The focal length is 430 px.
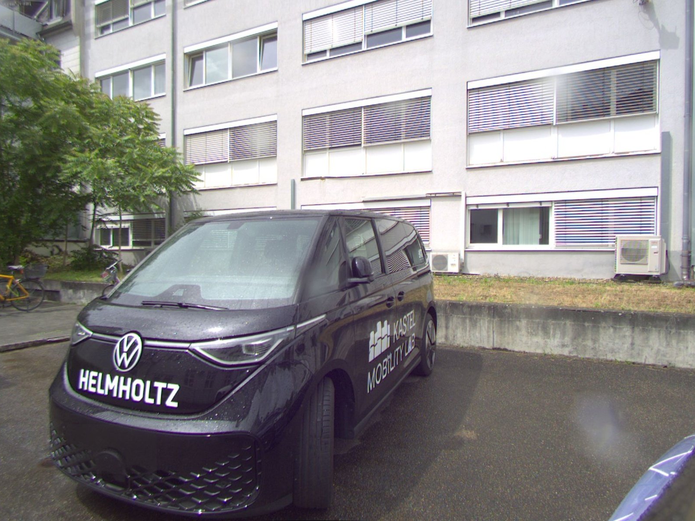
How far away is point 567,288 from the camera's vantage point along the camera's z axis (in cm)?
844

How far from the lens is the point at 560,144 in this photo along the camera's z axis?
11.4 meters

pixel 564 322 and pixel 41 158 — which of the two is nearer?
pixel 564 322

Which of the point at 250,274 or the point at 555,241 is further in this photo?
the point at 555,241

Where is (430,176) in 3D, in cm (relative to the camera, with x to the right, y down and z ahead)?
(236, -231, 1252)

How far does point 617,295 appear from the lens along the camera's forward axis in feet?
24.4

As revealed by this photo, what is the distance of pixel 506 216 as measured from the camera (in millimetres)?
12168

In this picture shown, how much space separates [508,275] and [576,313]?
15.6 feet

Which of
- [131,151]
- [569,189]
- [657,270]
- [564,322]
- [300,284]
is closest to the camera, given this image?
[300,284]

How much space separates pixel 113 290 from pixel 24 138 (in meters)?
11.6

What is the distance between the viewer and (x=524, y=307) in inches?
259

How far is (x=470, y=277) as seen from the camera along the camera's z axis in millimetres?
11019

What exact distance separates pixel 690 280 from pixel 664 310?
4504 mm

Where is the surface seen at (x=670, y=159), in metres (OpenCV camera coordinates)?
(7.32, -2.20, 10.33)

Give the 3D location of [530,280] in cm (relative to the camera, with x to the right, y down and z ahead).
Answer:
(426, 45, 1045)

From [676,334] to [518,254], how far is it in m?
5.93

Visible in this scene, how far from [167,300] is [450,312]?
5.12 metres

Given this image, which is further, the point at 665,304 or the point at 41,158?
the point at 41,158

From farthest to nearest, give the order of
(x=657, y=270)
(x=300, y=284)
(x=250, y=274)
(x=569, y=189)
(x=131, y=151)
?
(x=131, y=151)
(x=569, y=189)
(x=657, y=270)
(x=250, y=274)
(x=300, y=284)

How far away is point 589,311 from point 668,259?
5596 mm

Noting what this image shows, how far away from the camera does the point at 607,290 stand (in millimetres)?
8144

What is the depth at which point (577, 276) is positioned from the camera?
1110 cm

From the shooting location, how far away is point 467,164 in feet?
39.7
